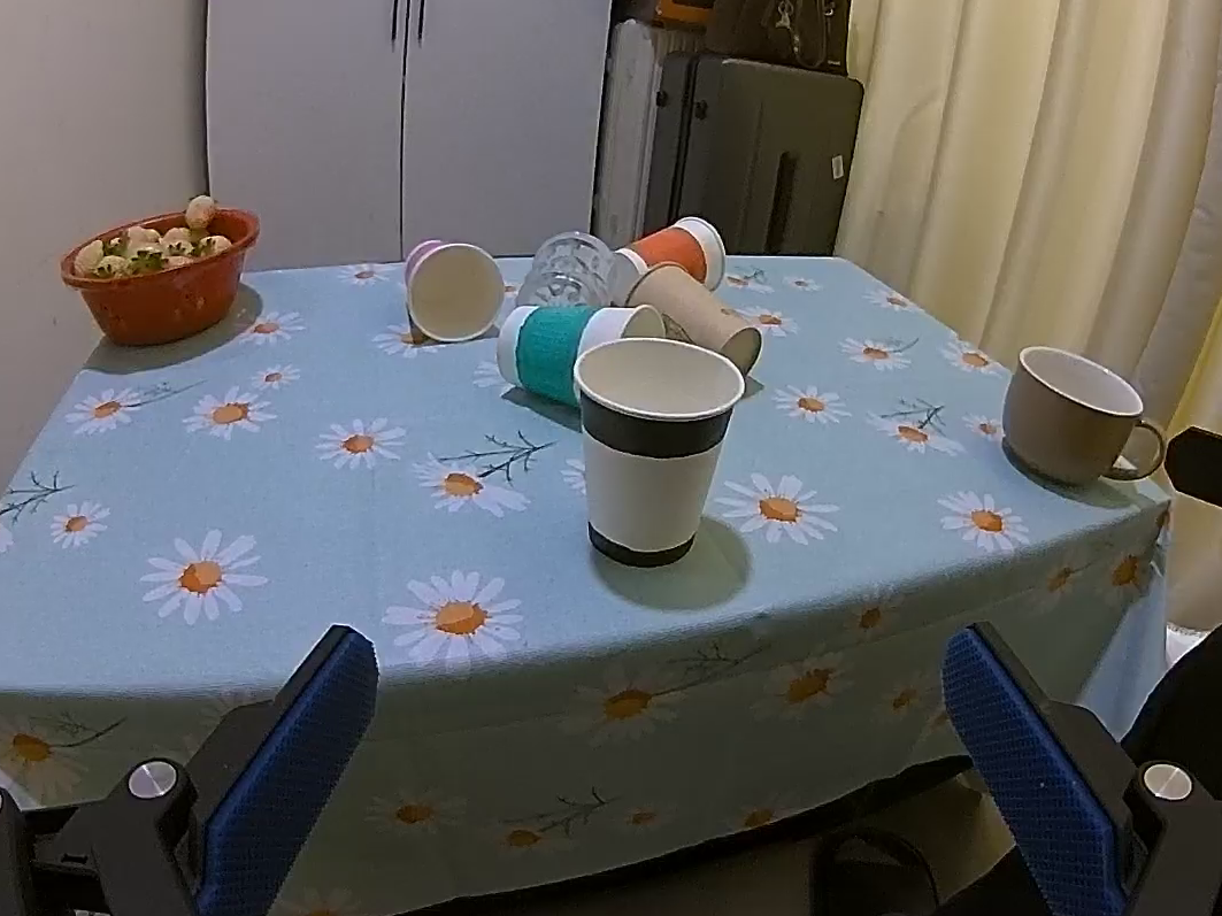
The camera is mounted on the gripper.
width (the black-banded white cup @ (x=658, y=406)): 62 mm
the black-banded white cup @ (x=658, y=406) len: 106 mm
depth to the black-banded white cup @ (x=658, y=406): 310 mm
